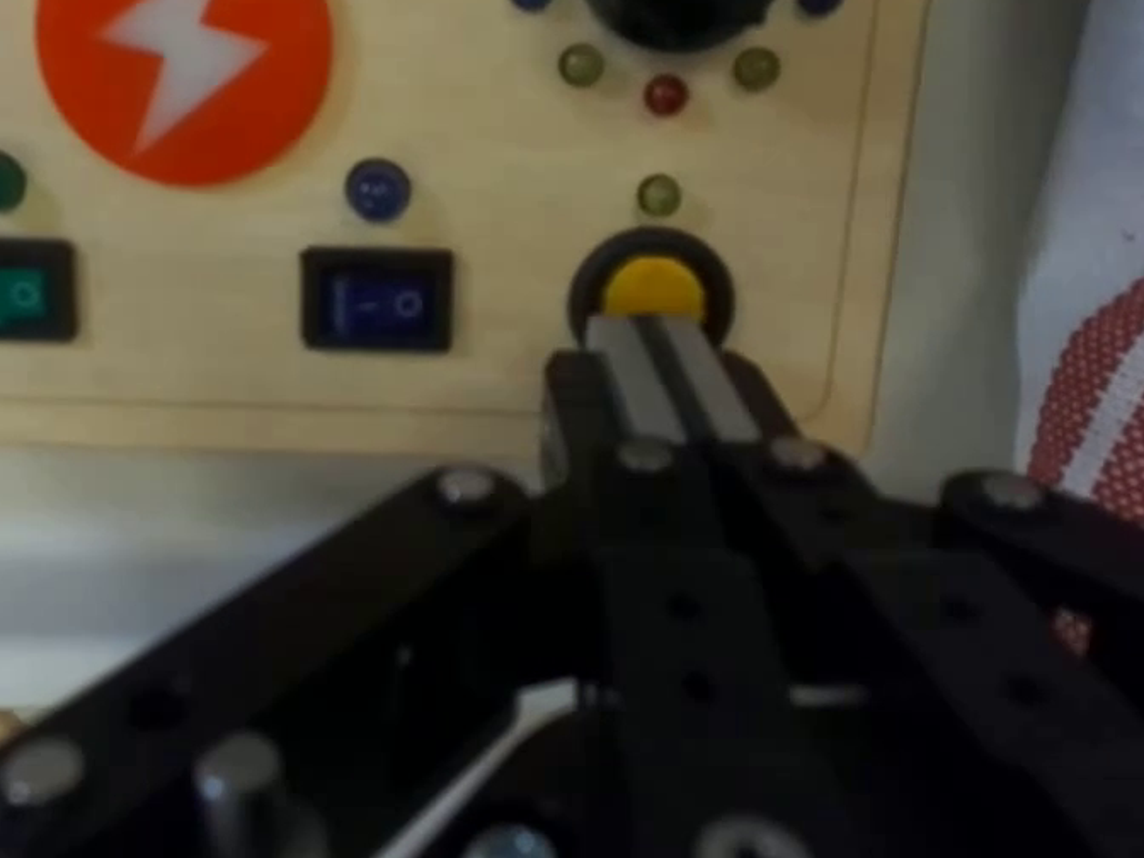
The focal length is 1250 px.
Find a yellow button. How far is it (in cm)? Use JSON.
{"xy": [656, 288], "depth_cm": 17.1}
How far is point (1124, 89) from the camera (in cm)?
16.9
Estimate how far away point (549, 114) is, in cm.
16.7
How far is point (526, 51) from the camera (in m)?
0.165
